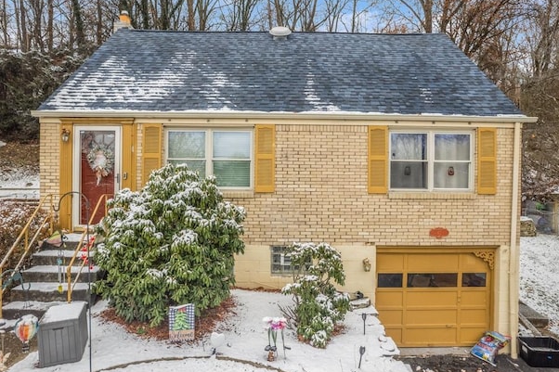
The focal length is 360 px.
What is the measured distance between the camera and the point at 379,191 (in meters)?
8.33

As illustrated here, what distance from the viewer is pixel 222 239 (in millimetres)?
6254

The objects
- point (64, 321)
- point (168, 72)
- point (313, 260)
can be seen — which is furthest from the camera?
point (168, 72)

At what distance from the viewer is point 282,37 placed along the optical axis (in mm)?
11197

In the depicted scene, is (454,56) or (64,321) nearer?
(64,321)

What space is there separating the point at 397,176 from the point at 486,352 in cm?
445

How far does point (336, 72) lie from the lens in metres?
9.61

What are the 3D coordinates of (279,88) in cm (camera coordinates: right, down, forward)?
(1, -243, 900)

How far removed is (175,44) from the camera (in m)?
10.8

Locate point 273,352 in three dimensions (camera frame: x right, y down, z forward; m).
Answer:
(-0.09, 2.60, 5.60)

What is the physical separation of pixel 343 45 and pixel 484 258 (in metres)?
7.05

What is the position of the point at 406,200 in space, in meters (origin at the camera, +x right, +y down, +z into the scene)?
(2.95, 0.35, 8.37)

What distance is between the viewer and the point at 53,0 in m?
22.9

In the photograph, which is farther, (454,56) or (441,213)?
(454,56)

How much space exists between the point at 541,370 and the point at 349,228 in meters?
5.15

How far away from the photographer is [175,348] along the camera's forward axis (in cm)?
570

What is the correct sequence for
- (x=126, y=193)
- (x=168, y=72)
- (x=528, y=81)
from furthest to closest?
(x=528, y=81)
(x=168, y=72)
(x=126, y=193)

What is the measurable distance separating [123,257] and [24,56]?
67.3ft

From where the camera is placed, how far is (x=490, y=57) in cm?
1927

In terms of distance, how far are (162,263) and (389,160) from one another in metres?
5.47

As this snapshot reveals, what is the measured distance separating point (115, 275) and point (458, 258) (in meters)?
7.53

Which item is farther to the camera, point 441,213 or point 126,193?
point 441,213

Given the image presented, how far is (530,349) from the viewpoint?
7996 mm
